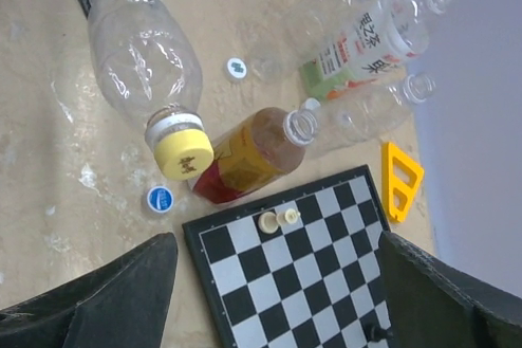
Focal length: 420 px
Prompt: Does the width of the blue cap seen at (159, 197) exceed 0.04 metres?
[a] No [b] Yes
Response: [a] No

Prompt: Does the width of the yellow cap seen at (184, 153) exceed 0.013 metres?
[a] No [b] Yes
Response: [b] Yes

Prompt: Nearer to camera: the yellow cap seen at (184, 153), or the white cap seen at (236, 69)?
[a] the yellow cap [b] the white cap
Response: [a] the yellow cap

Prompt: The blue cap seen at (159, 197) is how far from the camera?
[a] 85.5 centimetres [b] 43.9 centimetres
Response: [b] 43.9 centimetres

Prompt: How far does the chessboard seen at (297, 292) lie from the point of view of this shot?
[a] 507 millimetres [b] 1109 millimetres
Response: [a] 507 millimetres

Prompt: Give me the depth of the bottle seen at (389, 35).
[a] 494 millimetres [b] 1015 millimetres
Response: [a] 494 millimetres

